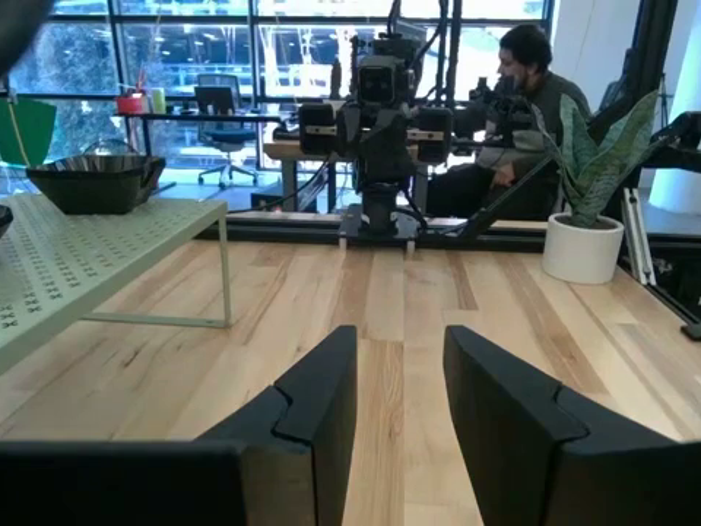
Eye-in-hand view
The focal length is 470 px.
**What distance separates pixel column 216, row 130 from the camera? Use a full sentence.**
From the lens, pixel column 216, row 130 is about 4.289 m away.

**How much farther away does pixel column 322, row 72 sit than pixel column 117, row 325? Use a full sentence.**
Subtracting the depth of pixel column 117, row 325 from that of pixel column 322, row 72 gives 3.602 m.

**Need depth of pixel column 209, row 425 from the camera. Use a full sentence.**
The depth of pixel column 209, row 425 is 0.363 m.

**At what distance from the camera does pixel column 15, row 316 appear? Use a full sentence.**
Relative to the camera, pixel column 15, row 316 sits at a depth of 0.236 m.

**Any idea how far pixel column 560, row 351 is from pixel column 117, row 325? Use a full sentence.**
From pixel column 560, row 351 to pixel column 117, row 325 it is 0.465 m.

**Which is at less depth: pixel column 203, row 190 or pixel column 560, row 351? Use a full sentence.**
Between pixel column 560, row 351 and pixel column 203, row 190, the nearer to the camera turns out to be pixel column 560, row 351.

